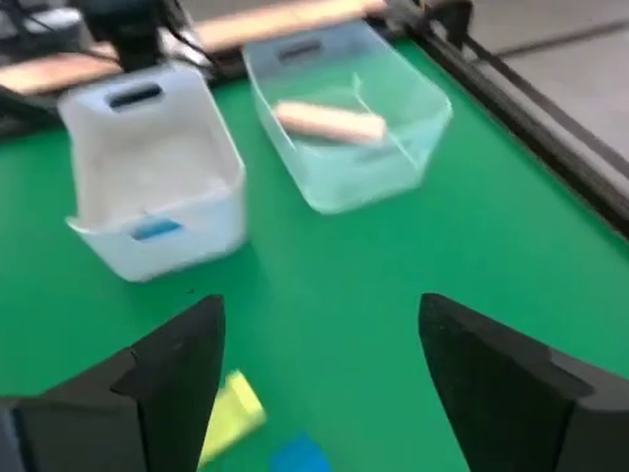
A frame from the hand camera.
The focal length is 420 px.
how far left-right is the yellow block at pixel (235, 403) relative to the hand

4.0 centimeters to the left

What is the projected distance from the fingertips to the yellow block at pixel (235, 403) along the approach direction?

12.5 centimeters

